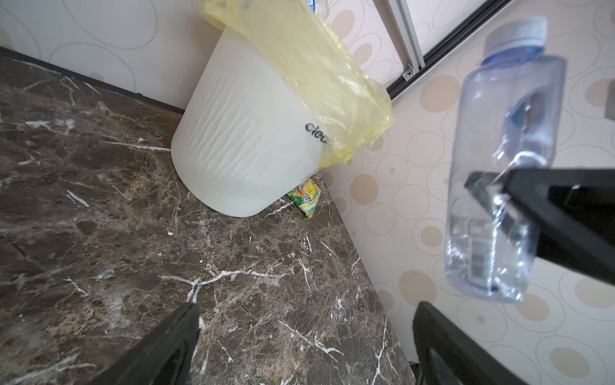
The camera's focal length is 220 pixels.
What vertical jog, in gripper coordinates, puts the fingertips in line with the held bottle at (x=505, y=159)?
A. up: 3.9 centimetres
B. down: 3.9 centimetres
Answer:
A
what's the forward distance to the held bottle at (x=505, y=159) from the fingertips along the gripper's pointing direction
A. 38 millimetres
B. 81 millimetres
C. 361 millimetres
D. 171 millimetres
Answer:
B
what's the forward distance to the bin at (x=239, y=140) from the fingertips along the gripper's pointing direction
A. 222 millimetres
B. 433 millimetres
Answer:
A
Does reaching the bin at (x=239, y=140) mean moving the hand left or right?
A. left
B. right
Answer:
A
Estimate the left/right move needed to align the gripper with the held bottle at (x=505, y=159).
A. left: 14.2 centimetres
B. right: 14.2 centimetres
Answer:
B
